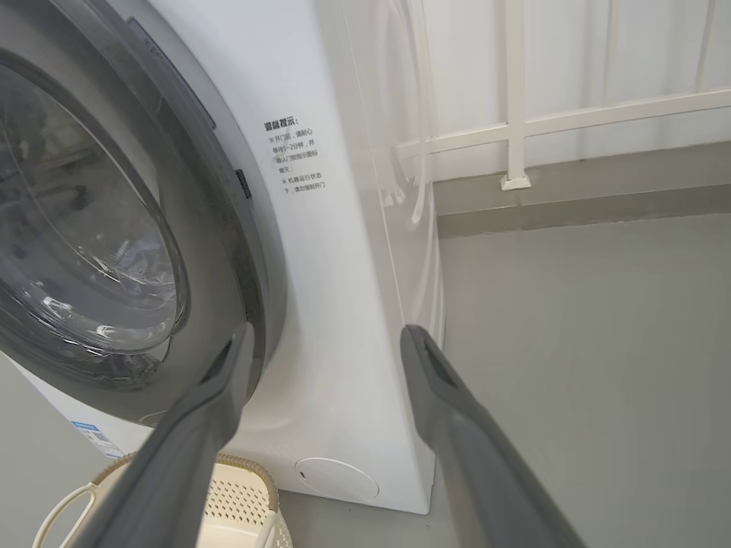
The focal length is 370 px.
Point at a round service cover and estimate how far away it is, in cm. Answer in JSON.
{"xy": [335, 478], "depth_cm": 43.2}
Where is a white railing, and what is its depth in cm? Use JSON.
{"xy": [513, 129], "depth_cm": 83.5}
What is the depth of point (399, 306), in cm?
31.3
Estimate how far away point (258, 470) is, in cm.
41.4
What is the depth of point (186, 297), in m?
0.273
